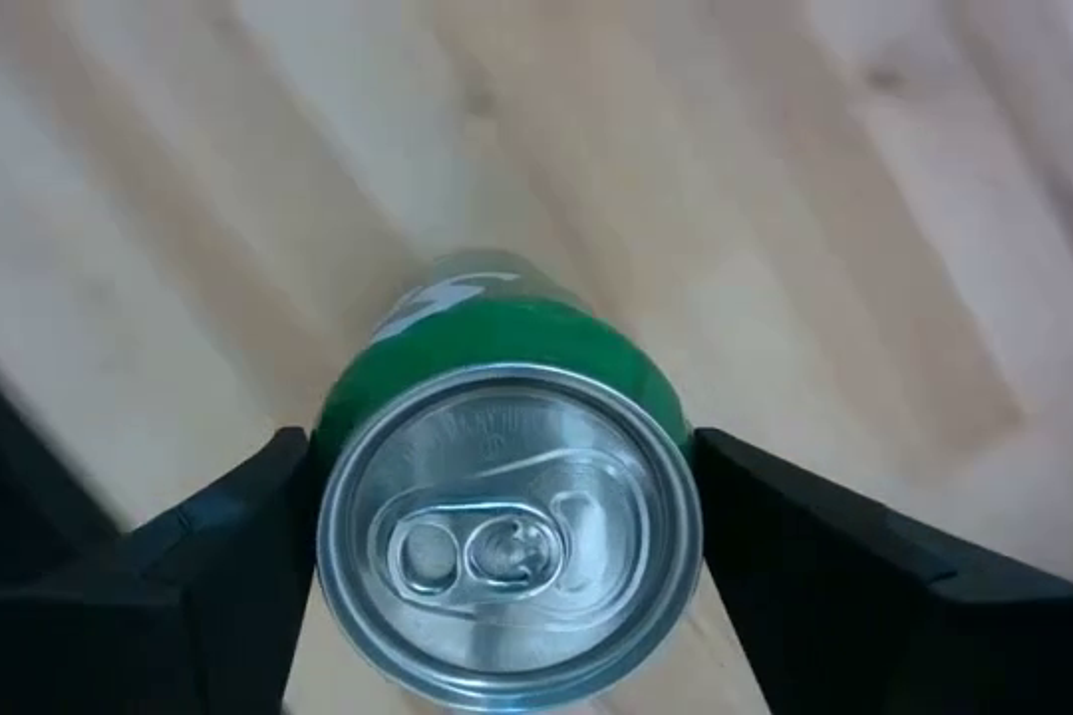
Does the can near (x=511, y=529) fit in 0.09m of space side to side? Yes
